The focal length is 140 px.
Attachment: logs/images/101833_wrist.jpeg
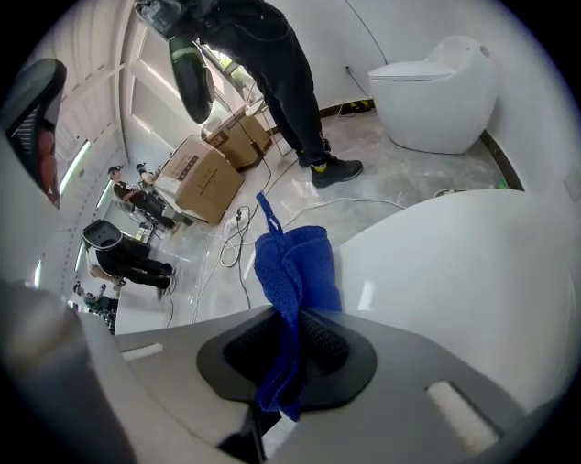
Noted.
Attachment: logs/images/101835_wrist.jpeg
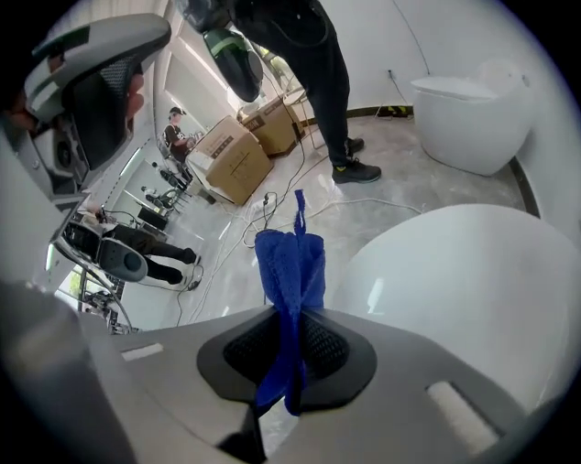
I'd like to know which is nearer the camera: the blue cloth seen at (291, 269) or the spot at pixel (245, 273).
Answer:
The blue cloth seen at (291, 269)
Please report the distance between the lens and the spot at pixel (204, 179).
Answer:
97.0 centimeters
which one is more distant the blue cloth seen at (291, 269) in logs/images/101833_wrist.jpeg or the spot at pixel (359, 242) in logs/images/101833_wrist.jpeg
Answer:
The spot at pixel (359, 242) in logs/images/101833_wrist.jpeg
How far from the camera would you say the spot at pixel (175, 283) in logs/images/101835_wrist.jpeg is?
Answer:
124.5 centimeters
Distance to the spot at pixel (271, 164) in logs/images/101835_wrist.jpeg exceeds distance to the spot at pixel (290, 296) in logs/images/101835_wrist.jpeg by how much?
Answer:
127.8 centimeters
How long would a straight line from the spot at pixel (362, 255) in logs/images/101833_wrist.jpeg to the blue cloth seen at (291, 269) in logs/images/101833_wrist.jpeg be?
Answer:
7.0 centimeters
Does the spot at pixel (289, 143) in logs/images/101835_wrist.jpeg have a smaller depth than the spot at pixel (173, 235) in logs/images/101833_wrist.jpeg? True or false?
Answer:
True
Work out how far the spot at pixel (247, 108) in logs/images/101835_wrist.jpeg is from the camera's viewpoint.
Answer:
103.1 centimeters
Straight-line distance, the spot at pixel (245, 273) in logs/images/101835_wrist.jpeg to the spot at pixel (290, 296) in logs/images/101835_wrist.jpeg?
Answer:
86.8 centimeters
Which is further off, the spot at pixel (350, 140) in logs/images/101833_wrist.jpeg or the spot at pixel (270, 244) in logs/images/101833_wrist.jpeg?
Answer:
The spot at pixel (350, 140) in logs/images/101833_wrist.jpeg
